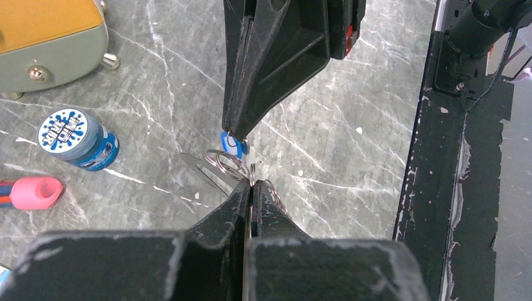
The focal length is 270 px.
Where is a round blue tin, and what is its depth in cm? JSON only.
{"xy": [74, 138], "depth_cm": 31.7}
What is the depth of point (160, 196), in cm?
36.1
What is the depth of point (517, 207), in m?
0.342
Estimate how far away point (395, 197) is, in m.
0.353
